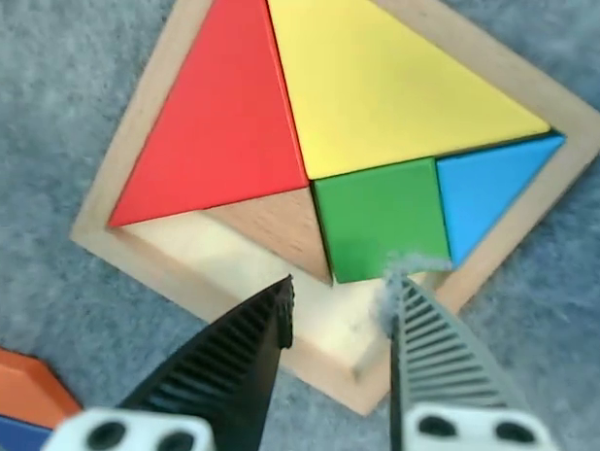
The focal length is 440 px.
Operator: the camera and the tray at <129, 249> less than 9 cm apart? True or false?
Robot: false
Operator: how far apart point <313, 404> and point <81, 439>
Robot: 11.2 cm
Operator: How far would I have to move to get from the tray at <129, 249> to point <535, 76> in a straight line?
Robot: 13.4 cm
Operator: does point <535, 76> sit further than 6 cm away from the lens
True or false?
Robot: true
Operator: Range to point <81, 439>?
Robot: 7.1 cm
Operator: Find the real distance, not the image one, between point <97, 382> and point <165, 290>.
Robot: 5.9 cm
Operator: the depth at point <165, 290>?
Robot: 15.6 cm
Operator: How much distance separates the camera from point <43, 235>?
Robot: 16.3 cm
